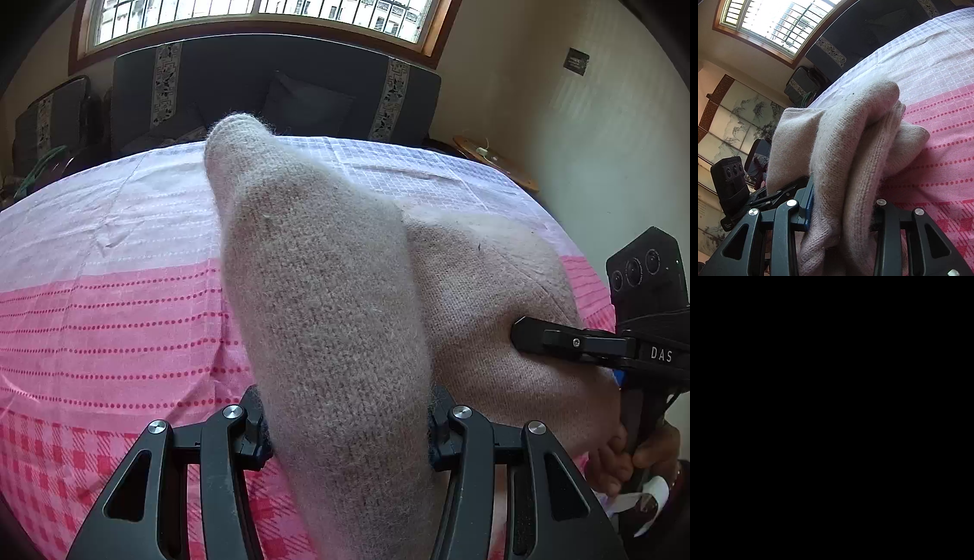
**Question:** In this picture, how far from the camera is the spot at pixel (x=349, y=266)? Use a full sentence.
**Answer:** The camera's distance to the spot at pixel (x=349, y=266) comes out to 8.4 cm.

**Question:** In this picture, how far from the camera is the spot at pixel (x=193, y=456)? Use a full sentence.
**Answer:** The camera's distance to the spot at pixel (x=193, y=456) comes out to 6.3 cm.

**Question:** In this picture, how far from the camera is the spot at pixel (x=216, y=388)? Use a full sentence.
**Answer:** The camera's distance to the spot at pixel (x=216, y=388) comes out to 15.9 cm.

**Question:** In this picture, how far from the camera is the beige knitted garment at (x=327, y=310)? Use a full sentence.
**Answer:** The camera's distance to the beige knitted garment at (x=327, y=310) comes out to 7.7 cm.

